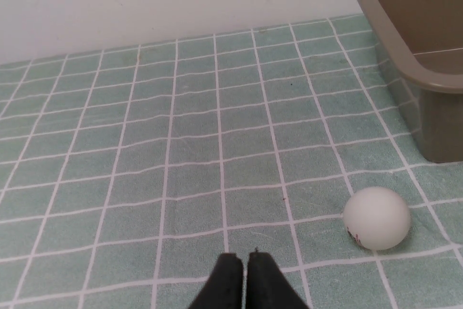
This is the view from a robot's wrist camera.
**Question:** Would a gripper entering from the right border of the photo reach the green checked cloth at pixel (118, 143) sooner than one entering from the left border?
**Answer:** no

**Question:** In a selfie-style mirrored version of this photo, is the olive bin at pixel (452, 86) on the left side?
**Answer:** yes

